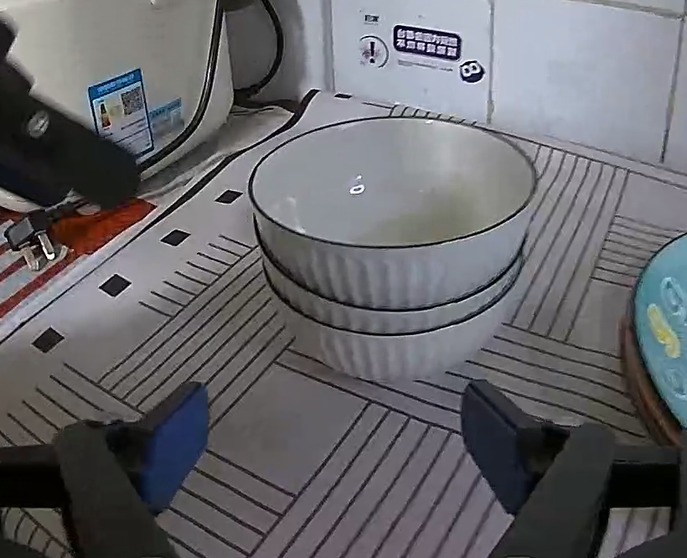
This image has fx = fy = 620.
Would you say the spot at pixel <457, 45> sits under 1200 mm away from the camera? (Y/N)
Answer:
Y.
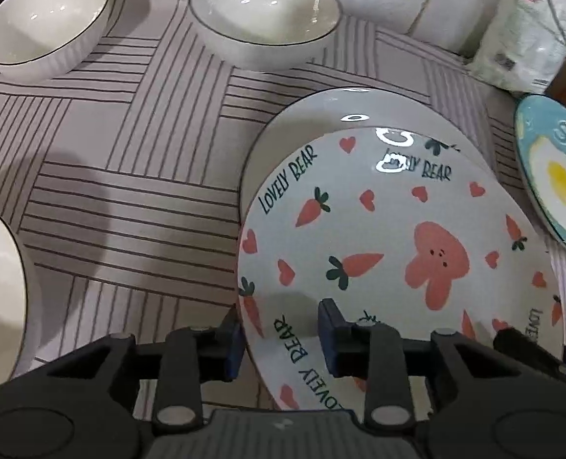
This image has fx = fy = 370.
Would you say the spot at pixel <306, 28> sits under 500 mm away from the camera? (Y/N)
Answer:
Y.
